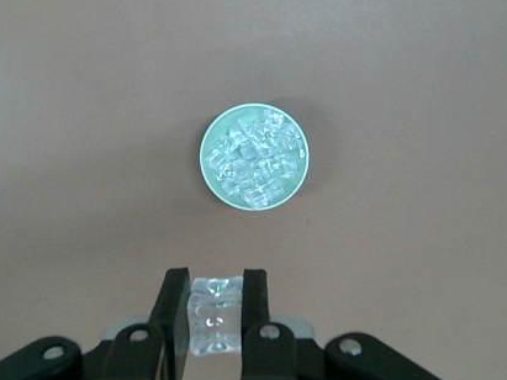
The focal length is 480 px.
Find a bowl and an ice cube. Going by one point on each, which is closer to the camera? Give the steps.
Bowl: at (255, 157), depth ~ 59.4 cm
Ice cube: at (214, 325), depth ~ 15.2 cm
Compare the depths: 15.2 < 59.4
Answer: ice cube
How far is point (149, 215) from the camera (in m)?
0.651
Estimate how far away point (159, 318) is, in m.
0.126
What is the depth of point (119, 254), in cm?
66.0
